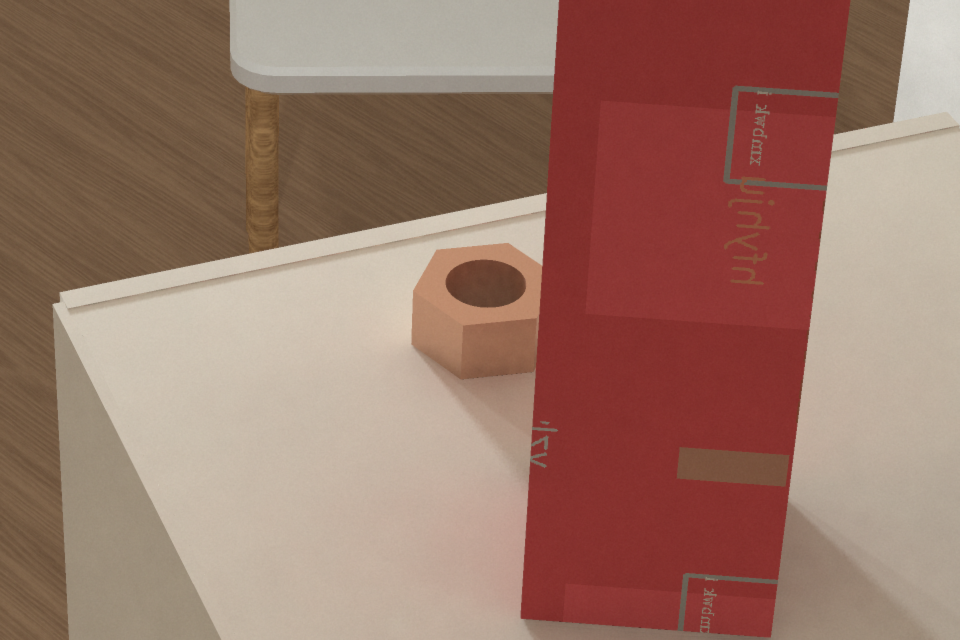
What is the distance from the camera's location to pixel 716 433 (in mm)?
848

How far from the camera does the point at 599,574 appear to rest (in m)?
0.879

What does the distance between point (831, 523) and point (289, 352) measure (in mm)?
172

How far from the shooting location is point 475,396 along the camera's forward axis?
0.969 metres

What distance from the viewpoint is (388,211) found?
3.590m

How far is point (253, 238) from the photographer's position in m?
3.083

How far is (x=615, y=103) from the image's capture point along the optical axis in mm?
789

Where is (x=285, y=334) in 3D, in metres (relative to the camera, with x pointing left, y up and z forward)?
(0.059, -0.004, 0.989)

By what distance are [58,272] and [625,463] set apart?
2.667 metres

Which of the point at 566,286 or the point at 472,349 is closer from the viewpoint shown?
the point at 566,286

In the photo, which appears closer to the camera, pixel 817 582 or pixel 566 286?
pixel 566 286

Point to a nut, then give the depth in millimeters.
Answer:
(479, 310), 969 millimeters

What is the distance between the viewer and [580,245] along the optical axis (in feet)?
2.674

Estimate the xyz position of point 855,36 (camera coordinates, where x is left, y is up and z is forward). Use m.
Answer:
(-0.448, 0.338, 3.917)

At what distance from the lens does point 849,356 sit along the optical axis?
991mm

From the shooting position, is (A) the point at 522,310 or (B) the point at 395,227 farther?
(B) the point at 395,227

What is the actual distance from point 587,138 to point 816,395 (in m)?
0.206

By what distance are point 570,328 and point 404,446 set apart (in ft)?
0.430
